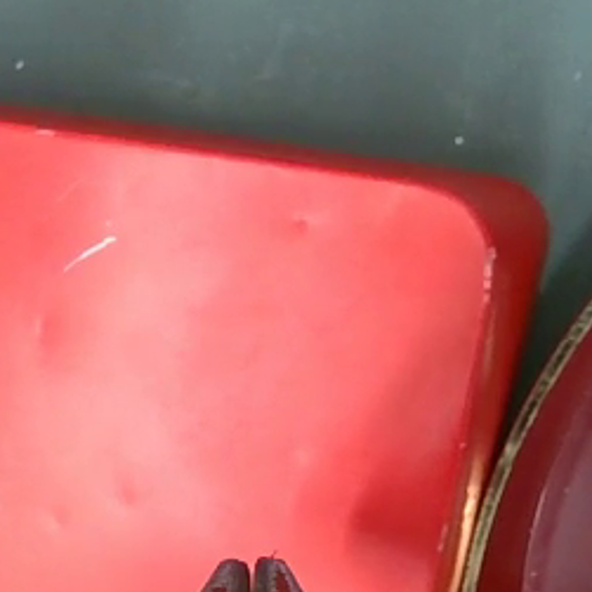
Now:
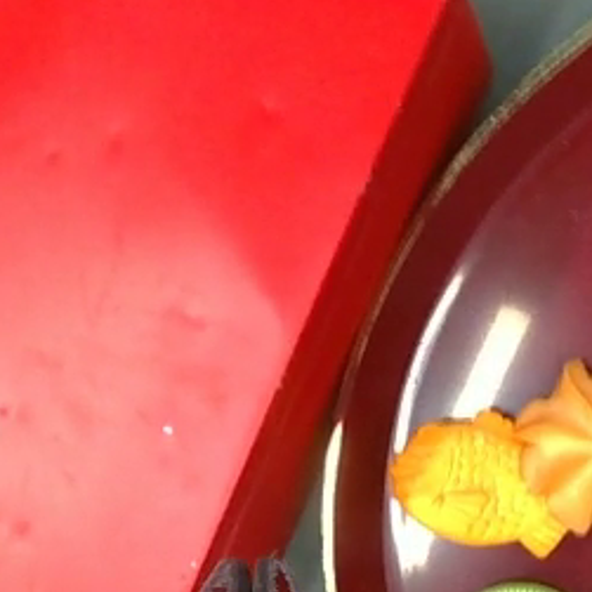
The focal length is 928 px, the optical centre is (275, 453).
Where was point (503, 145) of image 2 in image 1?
[591, 347]
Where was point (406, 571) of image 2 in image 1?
out of view
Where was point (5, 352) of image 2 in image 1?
out of view
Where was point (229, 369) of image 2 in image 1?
out of view
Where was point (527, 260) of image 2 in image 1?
out of view
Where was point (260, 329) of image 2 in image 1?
out of view
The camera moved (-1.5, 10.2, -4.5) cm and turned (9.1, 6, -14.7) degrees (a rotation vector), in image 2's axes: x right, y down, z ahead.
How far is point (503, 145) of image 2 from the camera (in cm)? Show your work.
In image 1: (591, 347)
Lens distortion: small
With the camera's turn undone = (591, 347) rotated by (-9.1, -6, 14.7) degrees = (484, 563)
Shift in y = 563 - 145 = 418 px
Pixels from centre = 563 - 453 = 110 px
Depth = (focal length × move down - pixels from centre × move ahead) / shift = (928 × 10.2 - 110 × (-4.5)) / 418 = (9465.6 - (-495)) / 418 = 9960.6 / 418 = 23.8 cm
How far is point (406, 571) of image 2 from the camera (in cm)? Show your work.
In image 1: out of view, so can't triangulate
Depth ≈ 26.3 cm
